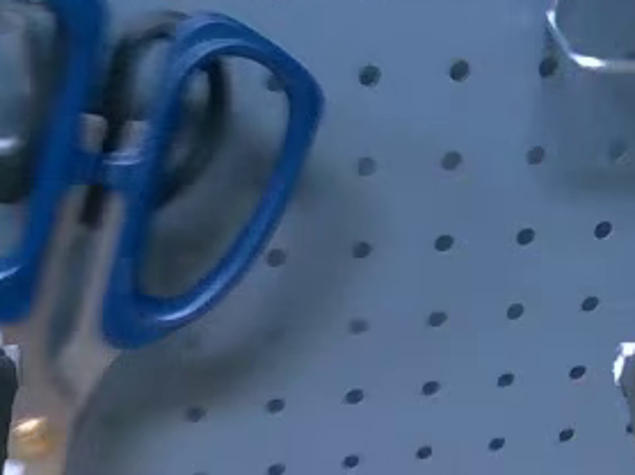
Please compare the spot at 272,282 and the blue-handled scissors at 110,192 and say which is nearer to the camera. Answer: blue-handled scissors at 110,192
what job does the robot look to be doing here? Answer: It looks like it's handling scissors at a pegboard, either hanging them up or taking them down.
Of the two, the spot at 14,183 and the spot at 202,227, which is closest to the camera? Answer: spot at 14,183
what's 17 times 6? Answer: 102
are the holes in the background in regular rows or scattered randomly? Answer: regular rows
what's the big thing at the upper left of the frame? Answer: It's a pair of scissors with blue handles.
